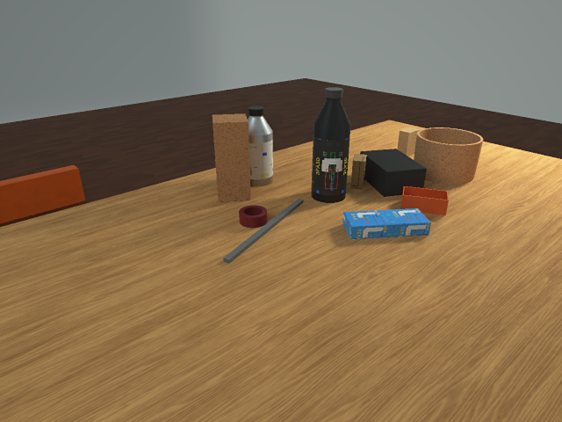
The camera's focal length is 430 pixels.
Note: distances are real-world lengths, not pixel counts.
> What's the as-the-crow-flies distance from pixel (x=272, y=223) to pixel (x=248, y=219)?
About 41 millimetres.
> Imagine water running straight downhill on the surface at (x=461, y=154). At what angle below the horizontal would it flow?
About 89°.
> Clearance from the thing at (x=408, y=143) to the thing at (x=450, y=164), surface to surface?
About 55 millimetres.
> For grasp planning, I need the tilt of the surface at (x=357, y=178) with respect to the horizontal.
About 90°.
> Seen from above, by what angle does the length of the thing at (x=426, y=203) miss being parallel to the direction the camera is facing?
About 73°.
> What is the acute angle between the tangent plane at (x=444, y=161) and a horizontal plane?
About 89°.
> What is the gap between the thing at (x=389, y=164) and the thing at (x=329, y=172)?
About 68 millimetres.
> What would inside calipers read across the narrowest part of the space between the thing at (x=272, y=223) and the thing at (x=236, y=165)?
About 80 millimetres.
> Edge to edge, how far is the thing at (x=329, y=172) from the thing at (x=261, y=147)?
About 95 millimetres.
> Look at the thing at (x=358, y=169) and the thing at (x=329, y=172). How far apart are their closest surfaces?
About 27 millimetres.
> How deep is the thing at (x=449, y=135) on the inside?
About 81 millimetres.
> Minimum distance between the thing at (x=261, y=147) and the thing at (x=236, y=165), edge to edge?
About 13 millimetres.
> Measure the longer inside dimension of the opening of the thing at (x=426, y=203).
About 74 millimetres.
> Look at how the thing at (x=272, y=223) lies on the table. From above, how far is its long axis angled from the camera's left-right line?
About 61°.
